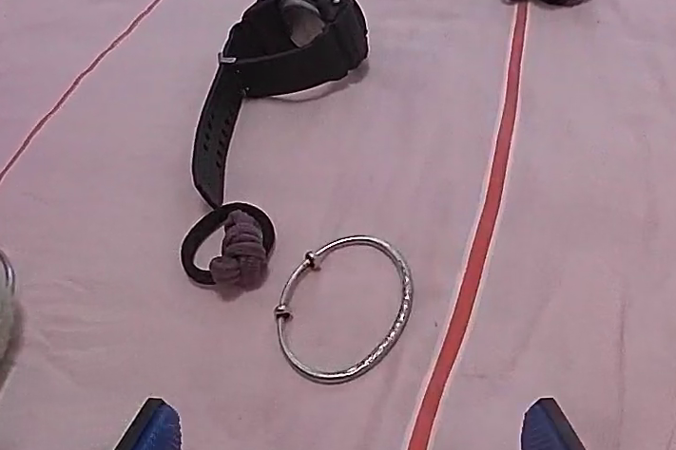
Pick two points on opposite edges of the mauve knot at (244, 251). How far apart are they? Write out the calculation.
Physical span: about 2.5 cm
Edges: (231, 286), (256, 221)
Span in pixels = sqrt((256 - 231)^2 + (286 - 221)^2) = 70 px
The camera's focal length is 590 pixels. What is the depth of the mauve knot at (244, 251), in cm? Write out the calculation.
Distance = focal length * physical span / span in pixels = 590 * 2.5 / 70 = 21.1 cm
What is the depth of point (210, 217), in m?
0.225
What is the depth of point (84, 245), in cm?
23.5
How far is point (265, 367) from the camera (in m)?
0.189
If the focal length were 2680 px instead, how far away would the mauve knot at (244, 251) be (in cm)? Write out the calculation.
Distance = focal length * physical span / span in pixels = 2680 * 2.5 / 70 = 95.7 cm
